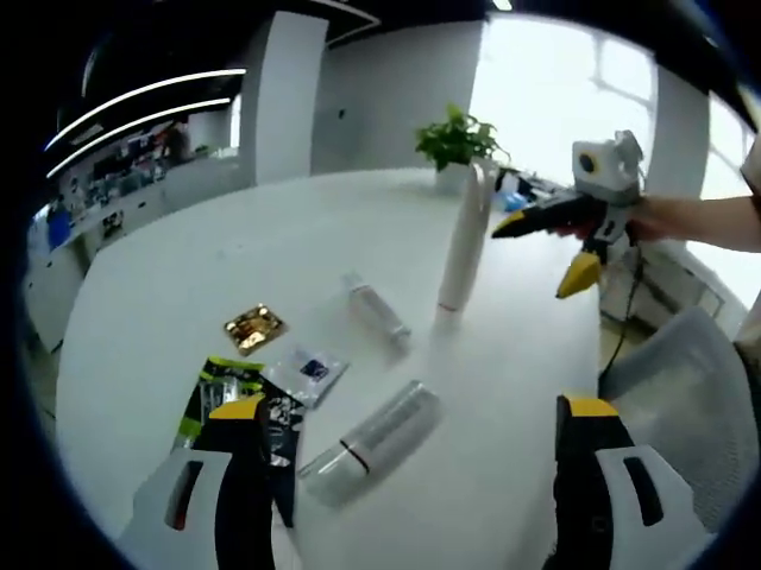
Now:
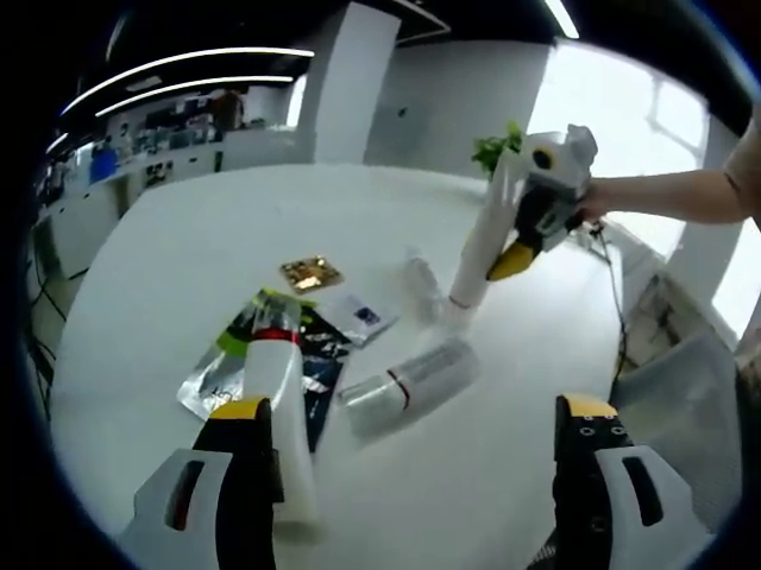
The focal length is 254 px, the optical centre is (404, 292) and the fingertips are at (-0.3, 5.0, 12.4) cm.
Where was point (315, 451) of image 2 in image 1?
[293, 524]
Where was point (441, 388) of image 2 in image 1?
[403, 444]
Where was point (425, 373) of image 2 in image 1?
[380, 434]
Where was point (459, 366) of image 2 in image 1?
[418, 416]
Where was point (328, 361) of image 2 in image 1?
[284, 431]
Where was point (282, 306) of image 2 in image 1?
[229, 375]
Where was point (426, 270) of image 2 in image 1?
[374, 298]
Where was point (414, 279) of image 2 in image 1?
[363, 312]
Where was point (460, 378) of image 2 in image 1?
[423, 424]
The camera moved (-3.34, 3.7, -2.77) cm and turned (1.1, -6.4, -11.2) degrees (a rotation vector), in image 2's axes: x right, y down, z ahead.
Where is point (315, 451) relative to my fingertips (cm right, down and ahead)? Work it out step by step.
Match in image 1: (293, 524)
Lens distortion: too large to triangulate
Depth ≈ 13.5 cm
Right of the camera ≈ -5.8 cm
Down from the camera ≈ 10.5 cm
From the fingertips = (right, down, depth) - fingertips = (-5.8, 10.5, 13.5) - (-0.3, 5.0, 12.4) = (-5.5, 5.5, 1.1) cm
Between the fingers? no
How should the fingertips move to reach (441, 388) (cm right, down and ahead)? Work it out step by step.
Match in image 1: (403, 444)
Lens distortion: too large to triangulate
Depth ≈ 18.3 cm
Right of the camera ≈ 2.9 cm
Down from the camera ≈ 7.4 cm
From the fingertips = (right, down, depth) - fingertips = (2.9, 7.4, 18.3) - (-0.3, 5.0, 12.4) = (3.2, 2.4, 5.9) cm
Between the fingers? no
